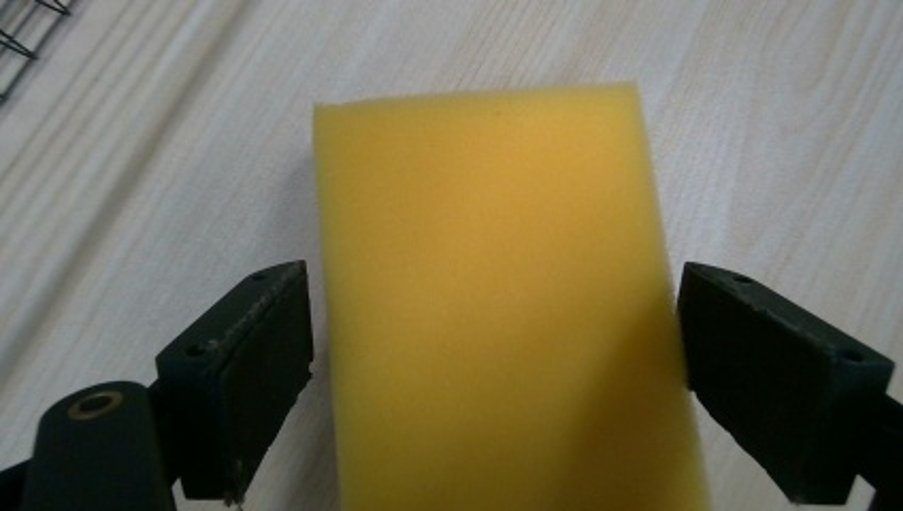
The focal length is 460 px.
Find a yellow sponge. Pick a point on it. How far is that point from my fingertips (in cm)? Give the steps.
Where the fingertips would meet: pixel (491, 286), depth ≈ 11.4 cm
Yellow sponge: pixel (501, 309), depth ≈ 9.1 cm
Forward = object depth − fingertip depth = 9.1 − 11.4 = -2.3 cm
Right of the fingertips ≈ 0.0 cm
Down from the fingertips ≈ 0.3 cm
Straight-line distance = √(forward² + right² + down²) = √((-2.3)² + 0.0² + 0.3²) = 2.3 cm
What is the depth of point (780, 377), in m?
0.068
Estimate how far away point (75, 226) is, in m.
0.114
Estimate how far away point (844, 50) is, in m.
0.139
